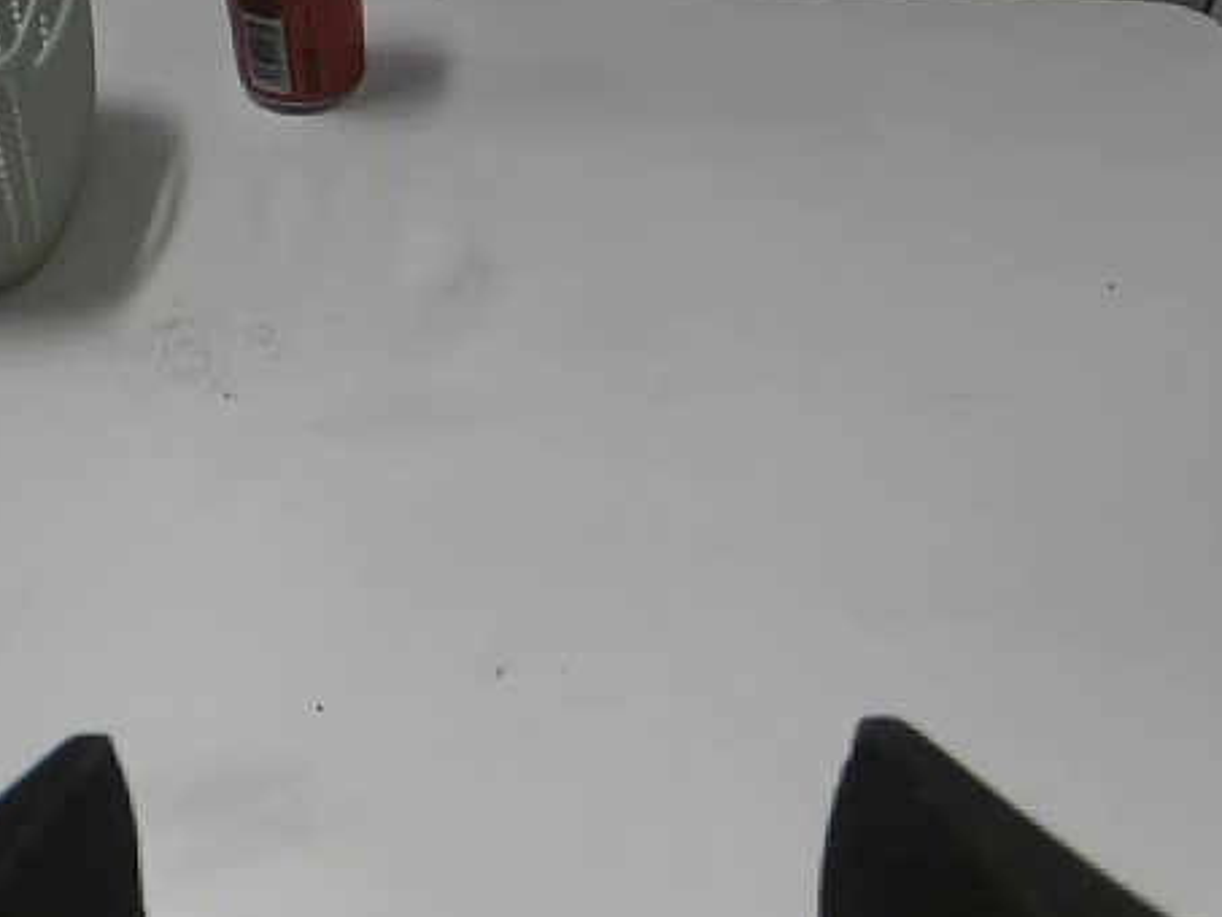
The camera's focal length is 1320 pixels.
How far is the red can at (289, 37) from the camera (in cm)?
55.0
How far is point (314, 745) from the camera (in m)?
0.366
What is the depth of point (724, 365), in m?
0.470
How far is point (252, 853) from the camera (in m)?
0.345
